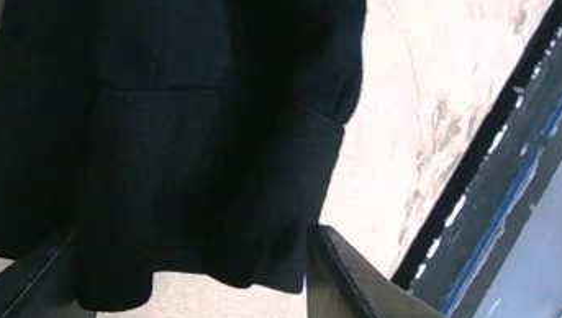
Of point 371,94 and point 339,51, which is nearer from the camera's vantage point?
point 339,51

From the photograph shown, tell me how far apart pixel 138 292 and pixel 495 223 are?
0.33 meters

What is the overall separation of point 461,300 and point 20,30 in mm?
349

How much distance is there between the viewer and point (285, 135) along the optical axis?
0.14 meters

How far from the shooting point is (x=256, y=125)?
14.9 centimetres

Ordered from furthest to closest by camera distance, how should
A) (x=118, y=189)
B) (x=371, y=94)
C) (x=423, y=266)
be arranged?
(x=423, y=266)
(x=371, y=94)
(x=118, y=189)

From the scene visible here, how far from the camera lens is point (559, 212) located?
534mm

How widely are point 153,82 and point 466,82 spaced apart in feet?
0.78

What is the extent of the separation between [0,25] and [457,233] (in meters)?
0.31

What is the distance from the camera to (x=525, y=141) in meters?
0.42

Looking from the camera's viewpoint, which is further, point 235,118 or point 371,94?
point 371,94

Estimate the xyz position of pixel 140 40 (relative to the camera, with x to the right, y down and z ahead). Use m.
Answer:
(-0.024, -0.020, 0.118)

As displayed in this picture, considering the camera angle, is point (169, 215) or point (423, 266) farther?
point (423, 266)

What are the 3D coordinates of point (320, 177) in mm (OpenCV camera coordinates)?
(8, 4, 147)

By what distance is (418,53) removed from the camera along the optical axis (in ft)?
0.93

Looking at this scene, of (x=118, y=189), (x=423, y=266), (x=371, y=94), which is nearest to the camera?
(x=118, y=189)

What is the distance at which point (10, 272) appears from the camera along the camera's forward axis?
10.8 cm

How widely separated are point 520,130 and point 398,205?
11.8 cm

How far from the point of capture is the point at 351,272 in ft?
0.36

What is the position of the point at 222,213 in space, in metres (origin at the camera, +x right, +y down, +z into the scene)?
(-0.013, 0.011, 0.149)

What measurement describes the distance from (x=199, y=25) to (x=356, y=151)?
15.6 cm

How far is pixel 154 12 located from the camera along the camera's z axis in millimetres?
118

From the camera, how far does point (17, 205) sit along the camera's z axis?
0.463 ft
